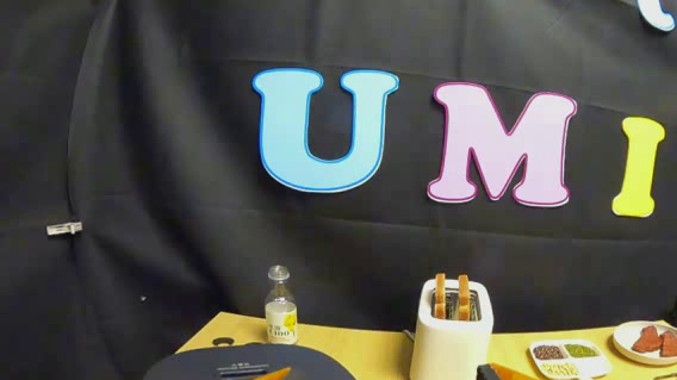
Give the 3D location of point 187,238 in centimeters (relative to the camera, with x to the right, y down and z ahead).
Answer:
(-35.9, 12.7, 84.6)

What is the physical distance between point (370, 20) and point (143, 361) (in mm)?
1123

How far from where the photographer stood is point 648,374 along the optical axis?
1.527 feet

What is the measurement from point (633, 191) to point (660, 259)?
0.24 meters

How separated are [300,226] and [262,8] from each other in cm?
60.2

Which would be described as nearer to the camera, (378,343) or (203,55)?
(378,343)

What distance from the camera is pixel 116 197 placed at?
0.82m

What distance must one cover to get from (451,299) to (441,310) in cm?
4.1

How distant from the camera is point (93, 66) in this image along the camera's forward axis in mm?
795

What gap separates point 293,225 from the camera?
830 mm

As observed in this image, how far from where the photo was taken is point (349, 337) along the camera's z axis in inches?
30.11

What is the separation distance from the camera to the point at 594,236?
29.97 inches

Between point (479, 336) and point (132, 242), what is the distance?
0.79 metres

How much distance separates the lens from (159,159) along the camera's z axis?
32.88 inches

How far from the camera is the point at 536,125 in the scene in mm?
779

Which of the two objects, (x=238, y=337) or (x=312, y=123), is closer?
(x=238, y=337)

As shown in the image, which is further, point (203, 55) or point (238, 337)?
point (203, 55)

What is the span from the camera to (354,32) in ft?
2.66

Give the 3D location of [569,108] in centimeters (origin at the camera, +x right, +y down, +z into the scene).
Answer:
(54.2, -22.6, 76.9)

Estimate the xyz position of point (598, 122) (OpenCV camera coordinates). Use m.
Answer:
(0.629, -0.197, 0.760)

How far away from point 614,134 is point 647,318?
0.60 metres
